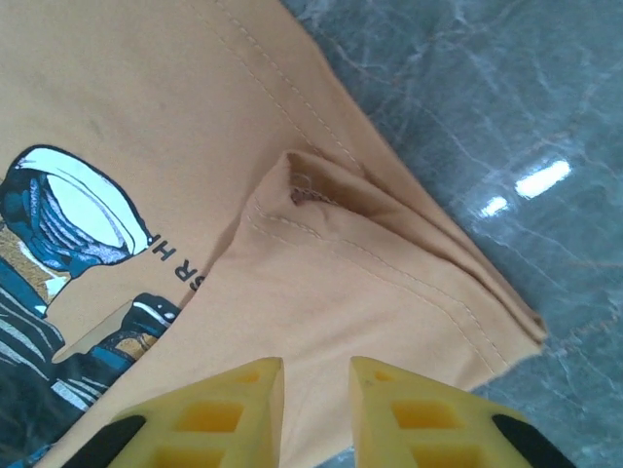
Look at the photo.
- Roughly how far is the spot at pixel (118,103) from the hem seen at (389,253) in the actual scene (millimetres)? A rough figure will do. Leave out the unit.
= 96
- Roughly how far is the spot at pixel (176,222) from the spot at pixel (604,232) in the actual scene (millimetres)? A rough figure will do. Leave out the unit.
= 135
- Roughly how far is the spot at pixel (583,46) from the spot at pixel (577,142) in the actual scene (millimetres)? A rough figure will do. Leave out the unit.
= 24
- Roughly how far is the spot at pixel (160,29) from the spot at pixel (555,207) in the actual scene (millimetres)? A rough figure will do. Leave out the unit.
= 124
- Say the depth of the spot at pixel (555,207). Measure in millimetres. A rough figure will do. Leave out the unit.
= 111
- Checking: how far is the spot at pixel (604,232) from my camera right now (millimetres)? A rough figure will do. Leave out the unit.
= 112
